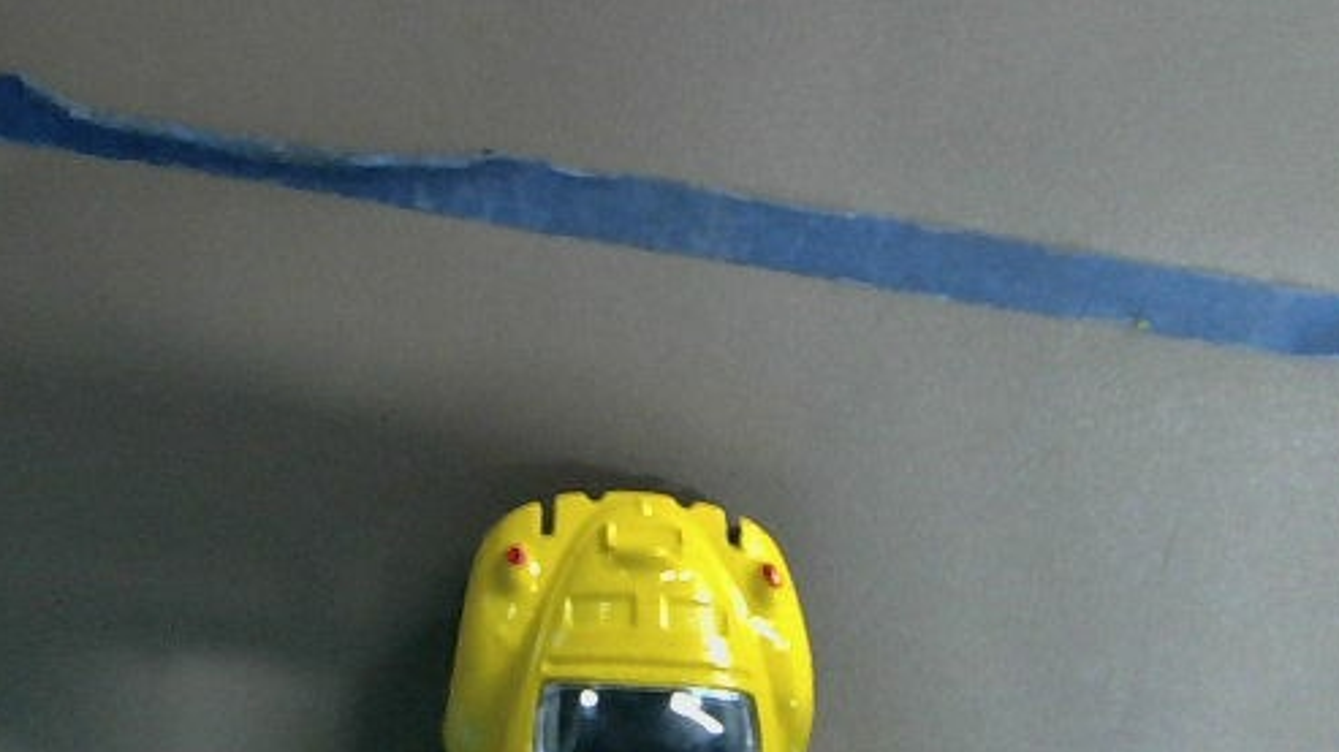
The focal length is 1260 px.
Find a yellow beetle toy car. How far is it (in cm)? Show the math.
Position in the image: (626, 723)
Endpoints: (452, 688), (813, 688)
Apparent span = 813 − 452 = 361 px
Real span ≈ 4.4 cm
Distance = focal length × real span / apparent span = 1260 × 4.4 / 361 = 15.4 cm
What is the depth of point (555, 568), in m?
0.156
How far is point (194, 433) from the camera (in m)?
0.172
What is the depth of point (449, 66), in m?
0.168
